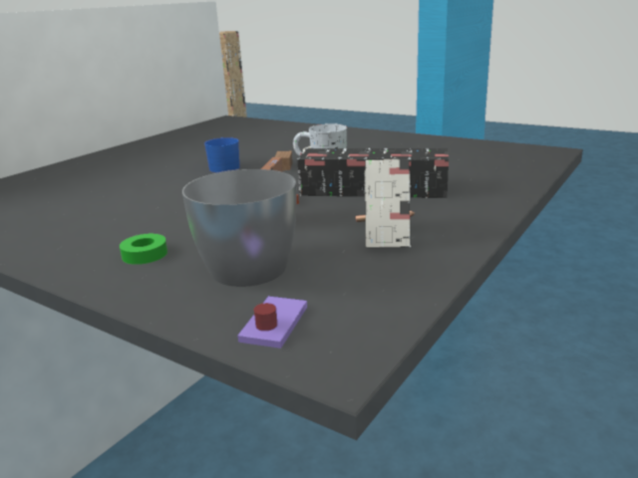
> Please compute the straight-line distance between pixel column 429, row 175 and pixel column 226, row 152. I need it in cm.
Approx. 43cm
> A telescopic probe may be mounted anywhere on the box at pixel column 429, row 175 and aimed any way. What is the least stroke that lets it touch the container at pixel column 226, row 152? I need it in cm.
Approx. 18cm
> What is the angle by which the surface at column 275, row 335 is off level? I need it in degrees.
Approx. 1°
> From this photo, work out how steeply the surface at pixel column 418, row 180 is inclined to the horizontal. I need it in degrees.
Approx. 90°
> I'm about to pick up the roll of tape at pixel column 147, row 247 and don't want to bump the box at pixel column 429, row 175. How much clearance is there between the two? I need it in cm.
Approx. 28cm
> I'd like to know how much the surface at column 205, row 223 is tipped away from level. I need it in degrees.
Approx. 86°
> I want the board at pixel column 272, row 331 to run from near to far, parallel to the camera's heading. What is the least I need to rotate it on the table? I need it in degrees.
Approx. 19°
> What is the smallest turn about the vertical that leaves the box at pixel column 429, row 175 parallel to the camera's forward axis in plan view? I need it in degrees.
Approx. 78°
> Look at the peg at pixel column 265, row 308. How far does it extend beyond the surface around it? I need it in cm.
Approx. 2cm
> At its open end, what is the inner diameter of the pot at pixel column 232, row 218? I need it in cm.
Approx. 14cm
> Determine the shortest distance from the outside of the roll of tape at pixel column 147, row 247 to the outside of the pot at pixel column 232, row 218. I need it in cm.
Approx. 8cm
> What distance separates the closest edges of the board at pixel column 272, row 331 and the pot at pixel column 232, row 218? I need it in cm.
Approx. 4cm
